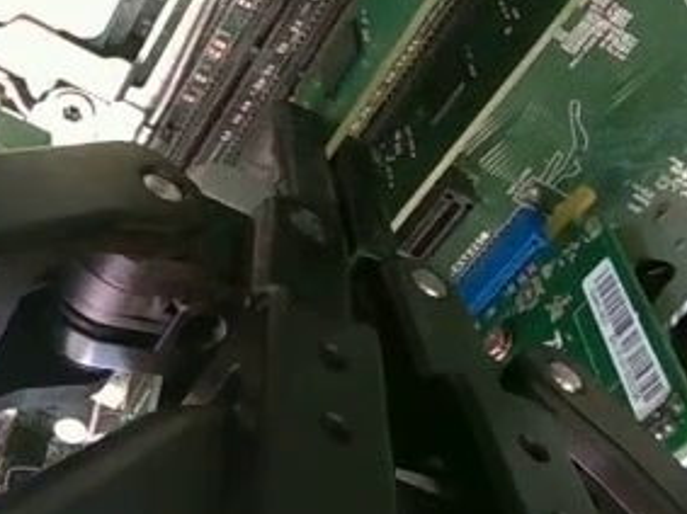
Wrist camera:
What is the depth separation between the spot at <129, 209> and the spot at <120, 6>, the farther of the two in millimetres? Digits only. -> 57
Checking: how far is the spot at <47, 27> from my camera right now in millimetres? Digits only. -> 167
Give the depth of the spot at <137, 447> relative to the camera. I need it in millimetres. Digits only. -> 83
